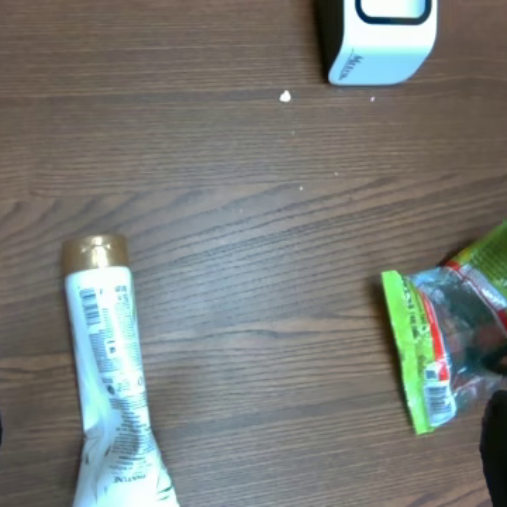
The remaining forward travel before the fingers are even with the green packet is 270 mm.
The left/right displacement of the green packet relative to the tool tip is 203 mm to the right.
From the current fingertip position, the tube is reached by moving 73 mm to the left, 196 mm down and 137 mm forward.
